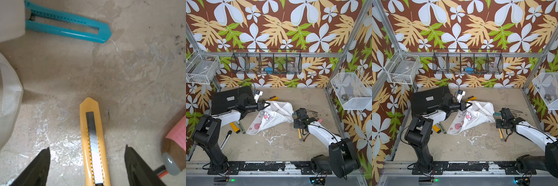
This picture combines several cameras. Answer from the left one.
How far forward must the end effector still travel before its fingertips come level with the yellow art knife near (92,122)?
0.046 m

